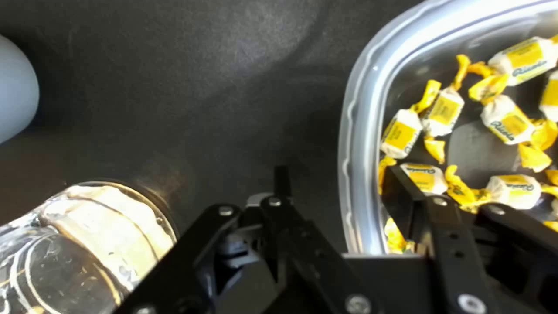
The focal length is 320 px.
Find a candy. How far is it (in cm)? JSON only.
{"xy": [425, 175], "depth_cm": 17.2}
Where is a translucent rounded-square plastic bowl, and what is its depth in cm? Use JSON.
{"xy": [407, 53], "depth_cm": 12.2}
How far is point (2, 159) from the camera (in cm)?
20.3
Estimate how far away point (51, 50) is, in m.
0.185
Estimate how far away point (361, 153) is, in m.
0.129
